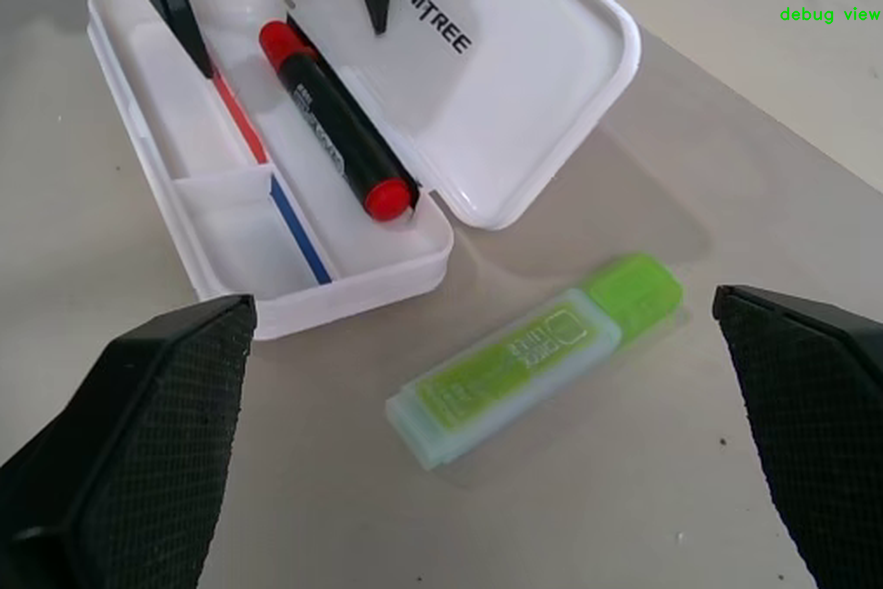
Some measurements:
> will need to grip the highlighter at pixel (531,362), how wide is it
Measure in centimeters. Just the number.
2.4
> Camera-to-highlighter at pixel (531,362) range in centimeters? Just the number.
21.0
